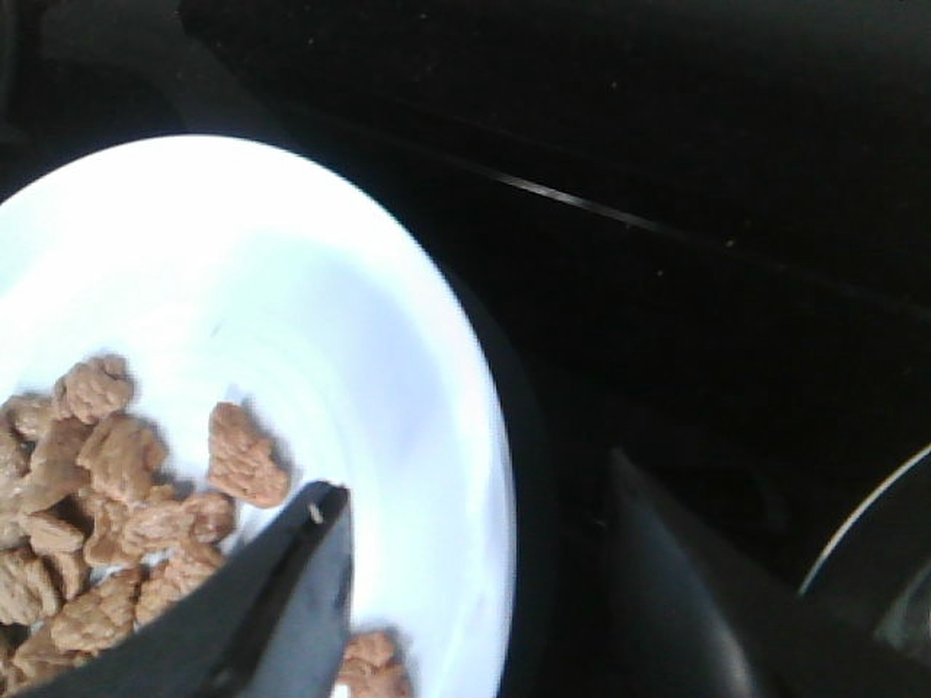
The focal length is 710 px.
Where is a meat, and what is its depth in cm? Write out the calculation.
Position in the image: (95, 388)
Edges: (53, 404), (127, 379)
Span in the image = √((127 − 53)² + (404 − 379)²) = 78 px
Physical span ≈ 2.1 cm
Depth = focal length × physical span ÷ span in the image = 710 × 2.1 ÷ 78 = 19.1 cm
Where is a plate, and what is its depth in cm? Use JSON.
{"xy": [214, 261], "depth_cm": 18.5}
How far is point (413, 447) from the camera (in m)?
0.159
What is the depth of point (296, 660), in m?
0.088
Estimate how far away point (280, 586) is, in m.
0.082
